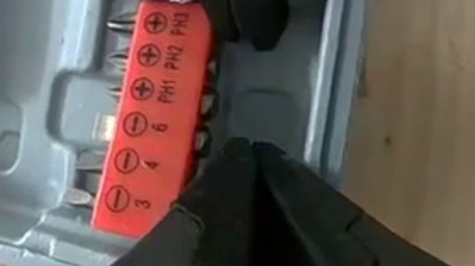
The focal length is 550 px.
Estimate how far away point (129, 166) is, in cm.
10.5
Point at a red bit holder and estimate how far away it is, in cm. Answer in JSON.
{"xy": [151, 156], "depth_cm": 10.5}
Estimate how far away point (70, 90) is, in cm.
12.4
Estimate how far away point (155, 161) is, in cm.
10.4
